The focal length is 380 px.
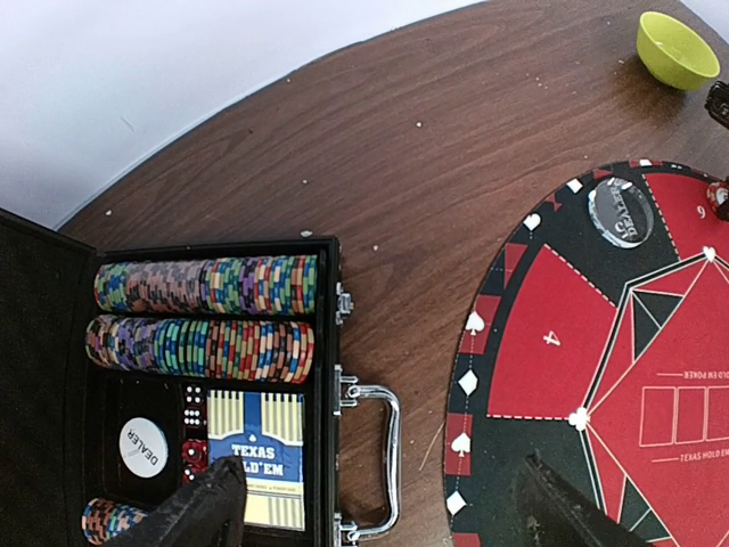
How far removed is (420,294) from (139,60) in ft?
1.01

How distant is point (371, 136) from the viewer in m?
0.31

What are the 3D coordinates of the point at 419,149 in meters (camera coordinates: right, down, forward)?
(0.037, -0.113, 0.307)

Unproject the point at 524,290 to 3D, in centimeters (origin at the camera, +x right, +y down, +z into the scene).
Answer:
(10.8, 0.4, 26.5)

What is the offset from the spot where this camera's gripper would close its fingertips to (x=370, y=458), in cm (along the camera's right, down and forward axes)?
(-0.4, 6.4, 14.6)

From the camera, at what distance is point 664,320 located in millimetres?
249

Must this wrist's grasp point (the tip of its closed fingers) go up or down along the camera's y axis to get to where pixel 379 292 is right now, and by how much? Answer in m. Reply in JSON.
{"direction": "up", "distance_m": 0.047}

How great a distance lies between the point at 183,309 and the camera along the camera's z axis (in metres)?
0.24

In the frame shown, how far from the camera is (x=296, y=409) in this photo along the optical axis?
223mm

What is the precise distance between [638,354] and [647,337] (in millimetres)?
17

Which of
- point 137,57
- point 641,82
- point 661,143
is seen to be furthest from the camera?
point 641,82

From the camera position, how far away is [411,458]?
0.24 metres

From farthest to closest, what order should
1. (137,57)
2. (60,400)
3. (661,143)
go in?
(661,143), (137,57), (60,400)

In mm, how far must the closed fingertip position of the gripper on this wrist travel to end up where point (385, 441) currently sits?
152

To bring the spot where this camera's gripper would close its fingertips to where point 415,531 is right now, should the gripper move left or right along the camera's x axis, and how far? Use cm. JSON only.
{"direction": "right", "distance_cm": 2.6}

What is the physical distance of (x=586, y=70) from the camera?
332 millimetres

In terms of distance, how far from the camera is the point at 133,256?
25.6cm

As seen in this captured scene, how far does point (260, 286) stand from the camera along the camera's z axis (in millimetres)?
233

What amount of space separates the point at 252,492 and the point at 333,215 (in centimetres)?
20.8

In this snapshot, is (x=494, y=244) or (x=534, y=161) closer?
(x=494, y=244)

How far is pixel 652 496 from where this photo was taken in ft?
0.69

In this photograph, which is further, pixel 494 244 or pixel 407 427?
pixel 494 244

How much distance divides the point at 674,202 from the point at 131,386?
499 millimetres

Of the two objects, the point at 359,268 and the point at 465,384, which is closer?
the point at 465,384

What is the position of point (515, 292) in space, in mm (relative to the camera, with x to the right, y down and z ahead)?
(101, 5, 265)

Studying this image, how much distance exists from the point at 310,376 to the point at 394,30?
0.36m

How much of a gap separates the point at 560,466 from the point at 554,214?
7.52 inches
